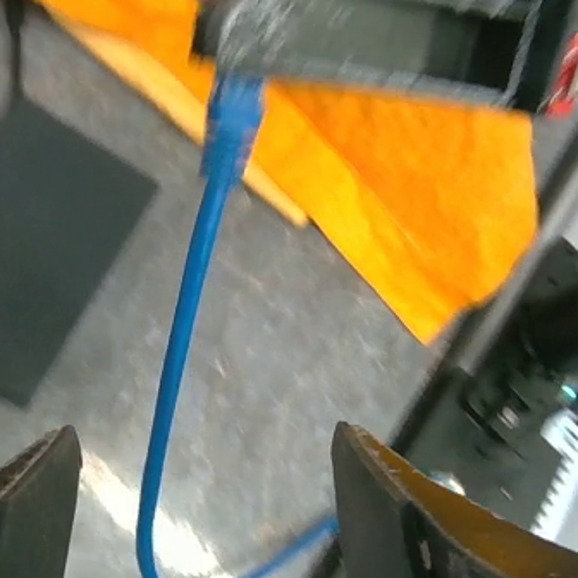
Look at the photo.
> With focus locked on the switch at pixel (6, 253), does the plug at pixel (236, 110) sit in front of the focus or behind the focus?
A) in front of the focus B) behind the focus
A
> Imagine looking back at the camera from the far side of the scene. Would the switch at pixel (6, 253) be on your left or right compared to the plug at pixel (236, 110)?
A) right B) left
A
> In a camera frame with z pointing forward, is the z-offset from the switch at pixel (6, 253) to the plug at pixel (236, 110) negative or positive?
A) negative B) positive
A
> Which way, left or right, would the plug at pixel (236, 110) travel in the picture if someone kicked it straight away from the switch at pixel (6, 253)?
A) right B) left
A
